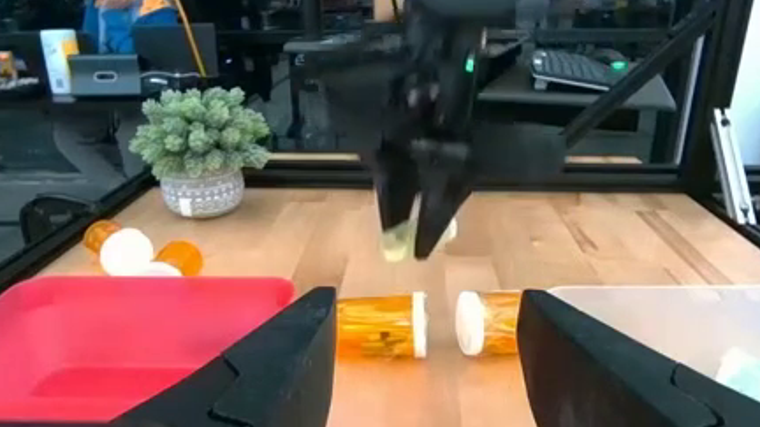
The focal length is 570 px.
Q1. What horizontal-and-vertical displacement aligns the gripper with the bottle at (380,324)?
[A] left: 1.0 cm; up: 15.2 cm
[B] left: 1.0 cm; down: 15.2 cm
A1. B

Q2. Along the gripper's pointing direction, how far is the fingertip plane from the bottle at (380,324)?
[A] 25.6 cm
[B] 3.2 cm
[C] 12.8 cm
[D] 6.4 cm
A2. A

